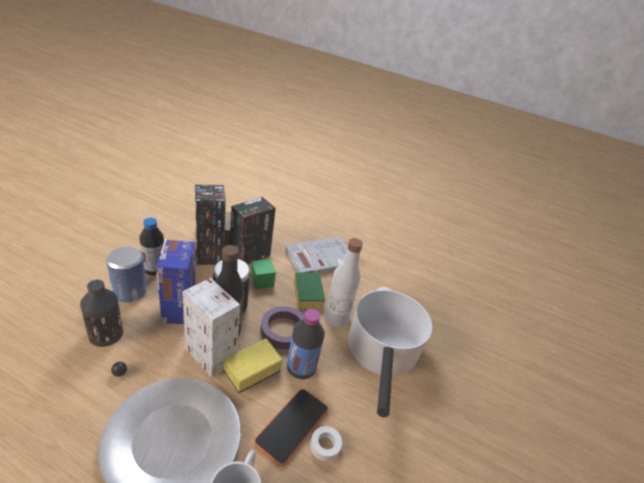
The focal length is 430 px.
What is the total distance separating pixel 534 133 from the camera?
2355 millimetres

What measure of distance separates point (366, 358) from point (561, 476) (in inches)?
16.49

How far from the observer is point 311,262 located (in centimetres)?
116.3

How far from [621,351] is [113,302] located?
47.71 inches

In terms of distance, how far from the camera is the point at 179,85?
208.2 cm

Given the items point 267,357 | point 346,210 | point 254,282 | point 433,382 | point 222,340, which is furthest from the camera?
point 346,210

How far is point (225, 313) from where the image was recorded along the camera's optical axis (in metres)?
0.784

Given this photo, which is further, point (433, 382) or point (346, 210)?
point (346, 210)

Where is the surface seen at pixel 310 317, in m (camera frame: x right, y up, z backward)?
(-0.022, -0.143, -0.818)

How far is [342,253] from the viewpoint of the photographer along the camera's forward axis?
1212 mm

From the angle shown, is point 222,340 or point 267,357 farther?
point 267,357

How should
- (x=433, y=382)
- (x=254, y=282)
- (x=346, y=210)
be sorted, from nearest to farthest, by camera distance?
(x=433, y=382)
(x=254, y=282)
(x=346, y=210)

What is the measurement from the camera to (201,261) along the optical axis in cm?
110.9

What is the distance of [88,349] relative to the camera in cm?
87.2

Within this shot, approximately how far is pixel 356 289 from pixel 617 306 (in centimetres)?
83.9

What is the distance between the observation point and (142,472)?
0.704 metres

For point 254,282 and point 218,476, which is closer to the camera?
point 218,476

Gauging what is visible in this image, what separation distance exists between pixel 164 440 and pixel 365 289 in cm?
59.3

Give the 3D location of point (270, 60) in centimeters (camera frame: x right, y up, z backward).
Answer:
(-31.6, 109.9, -264.1)

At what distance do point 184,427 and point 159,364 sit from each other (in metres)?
0.152

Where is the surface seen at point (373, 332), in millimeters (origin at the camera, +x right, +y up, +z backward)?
(122, -215, -1023)

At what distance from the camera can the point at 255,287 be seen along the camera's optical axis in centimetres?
107.7

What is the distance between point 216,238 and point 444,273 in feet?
2.123
